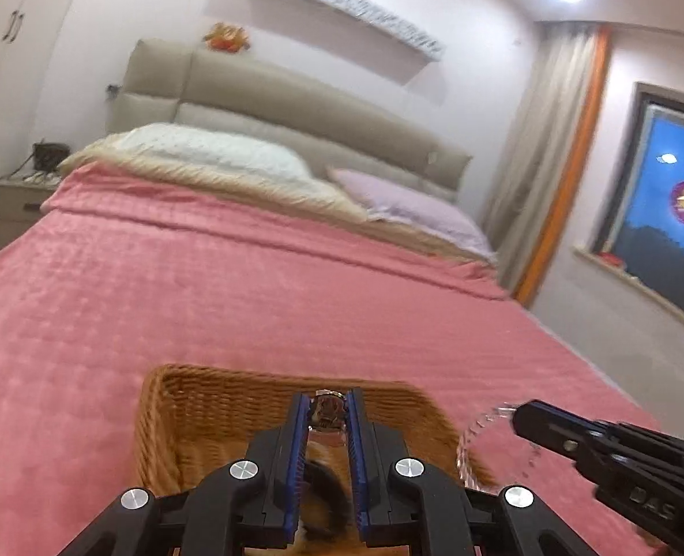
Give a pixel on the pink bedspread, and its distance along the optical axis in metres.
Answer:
[156, 301], 0.457 metres

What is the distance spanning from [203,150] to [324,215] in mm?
446

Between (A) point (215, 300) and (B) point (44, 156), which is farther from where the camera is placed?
(B) point (44, 156)

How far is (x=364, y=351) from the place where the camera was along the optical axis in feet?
1.793

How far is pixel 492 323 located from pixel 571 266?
1.288m

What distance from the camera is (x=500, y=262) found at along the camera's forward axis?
2.234 metres

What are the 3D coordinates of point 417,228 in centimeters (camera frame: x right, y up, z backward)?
(29.0, 19.1, -133.4)

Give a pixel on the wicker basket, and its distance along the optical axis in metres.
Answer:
(167, 422), 0.242 metres

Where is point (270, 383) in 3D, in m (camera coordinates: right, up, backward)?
(-0.063, -0.092, -0.298)

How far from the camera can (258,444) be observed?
0.085 m

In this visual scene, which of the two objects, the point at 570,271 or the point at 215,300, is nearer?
the point at 215,300

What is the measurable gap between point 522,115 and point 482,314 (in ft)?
6.295

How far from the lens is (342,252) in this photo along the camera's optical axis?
1014 millimetres

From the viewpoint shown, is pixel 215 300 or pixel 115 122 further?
pixel 115 122

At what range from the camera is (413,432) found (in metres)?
0.350

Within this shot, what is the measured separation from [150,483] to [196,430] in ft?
0.367

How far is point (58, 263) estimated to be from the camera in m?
0.435

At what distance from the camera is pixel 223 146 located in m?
1.054

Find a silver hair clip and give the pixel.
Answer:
(327, 412)

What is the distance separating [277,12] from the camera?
142.6 centimetres
